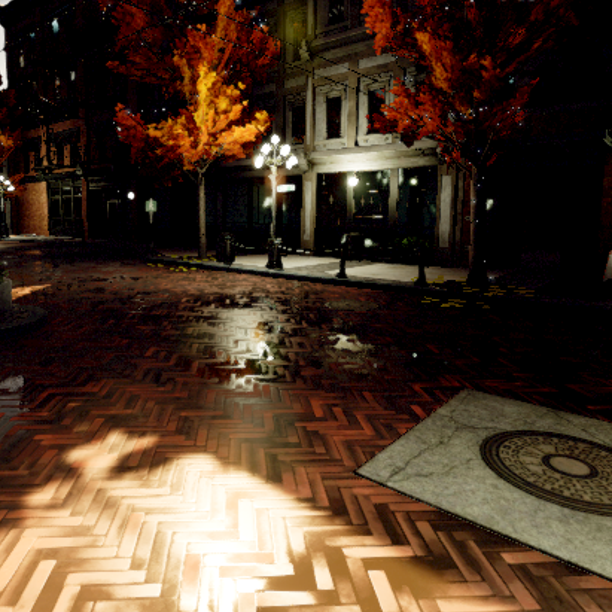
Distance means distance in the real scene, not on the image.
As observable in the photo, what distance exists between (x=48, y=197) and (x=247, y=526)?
31.5 meters

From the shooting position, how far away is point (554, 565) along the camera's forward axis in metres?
2.53

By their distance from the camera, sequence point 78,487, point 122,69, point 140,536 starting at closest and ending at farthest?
point 140,536 < point 78,487 < point 122,69

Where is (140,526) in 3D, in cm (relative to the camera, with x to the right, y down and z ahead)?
(-91, 118, 260)

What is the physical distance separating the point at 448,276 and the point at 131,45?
443 inches

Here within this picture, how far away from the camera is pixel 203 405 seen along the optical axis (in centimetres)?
421

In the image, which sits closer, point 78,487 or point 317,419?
point 78,487

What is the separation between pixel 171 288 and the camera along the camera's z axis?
34.7 ft

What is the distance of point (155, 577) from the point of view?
2270mm

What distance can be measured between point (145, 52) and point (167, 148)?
626 cm

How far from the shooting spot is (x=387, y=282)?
11.1 metres

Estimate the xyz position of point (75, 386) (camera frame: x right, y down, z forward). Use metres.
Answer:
(-2.27, 0.77, 4.54)

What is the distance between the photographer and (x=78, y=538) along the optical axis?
2481 millimetres

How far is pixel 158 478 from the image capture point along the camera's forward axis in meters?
3.06

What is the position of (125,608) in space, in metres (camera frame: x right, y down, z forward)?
(-0.78, 1.28, 2.09)

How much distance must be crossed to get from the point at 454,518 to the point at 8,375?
436 centimetres

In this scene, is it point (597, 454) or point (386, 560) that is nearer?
point (386, 560)

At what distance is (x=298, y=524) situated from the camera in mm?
2705

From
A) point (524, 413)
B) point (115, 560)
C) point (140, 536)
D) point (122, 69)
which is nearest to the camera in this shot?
point (115, 560)

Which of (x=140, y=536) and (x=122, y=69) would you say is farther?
(x=122, y=69)

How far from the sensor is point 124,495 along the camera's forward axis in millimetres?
2867

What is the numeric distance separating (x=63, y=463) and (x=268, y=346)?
3228 millimetres

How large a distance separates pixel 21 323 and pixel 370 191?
38.9ft
